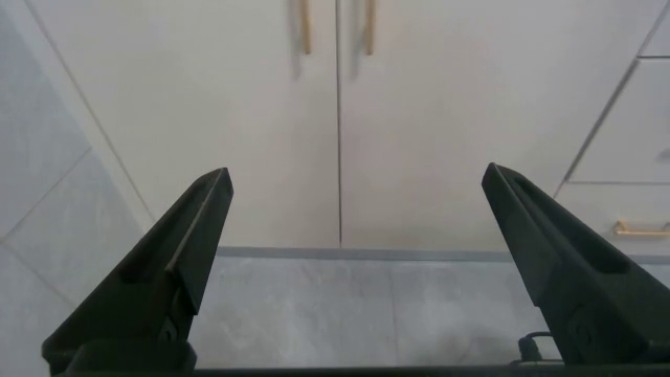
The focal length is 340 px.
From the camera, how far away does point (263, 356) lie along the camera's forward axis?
697 millimetres

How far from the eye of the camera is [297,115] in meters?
0.53

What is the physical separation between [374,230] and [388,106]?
0.29 meters

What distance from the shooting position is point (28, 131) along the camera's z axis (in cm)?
47.6

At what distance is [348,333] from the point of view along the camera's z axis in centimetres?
72.4

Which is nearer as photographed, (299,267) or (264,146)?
(264,146)

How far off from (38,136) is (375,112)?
0.50 metres

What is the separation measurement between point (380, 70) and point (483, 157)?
0.778ft

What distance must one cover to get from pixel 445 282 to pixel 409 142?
409mm

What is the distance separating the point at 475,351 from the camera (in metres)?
0.69

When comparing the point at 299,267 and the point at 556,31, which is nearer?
the point at 556,31

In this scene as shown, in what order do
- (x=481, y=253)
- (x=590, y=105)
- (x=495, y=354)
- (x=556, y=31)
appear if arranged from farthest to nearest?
(x=481, y=253), (x=495, y=354), (x=590, y=105), (x=556, y=31)

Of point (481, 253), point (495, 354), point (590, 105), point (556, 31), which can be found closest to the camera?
point (556, 31)

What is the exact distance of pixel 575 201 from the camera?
24.84 inches

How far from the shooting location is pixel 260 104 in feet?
1.69

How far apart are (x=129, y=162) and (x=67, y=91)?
14.2 cm

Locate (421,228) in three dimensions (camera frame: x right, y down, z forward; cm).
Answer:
(18.5, 7.1, 69.6)

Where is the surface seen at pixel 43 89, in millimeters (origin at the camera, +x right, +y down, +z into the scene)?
(-422, -155, 494)

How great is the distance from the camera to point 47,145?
0.51 m

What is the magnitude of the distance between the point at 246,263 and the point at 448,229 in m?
0.49

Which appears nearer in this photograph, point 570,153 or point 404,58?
point 404,58

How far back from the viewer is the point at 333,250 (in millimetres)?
833

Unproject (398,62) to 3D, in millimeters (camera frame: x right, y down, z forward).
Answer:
(92, -180, 461)
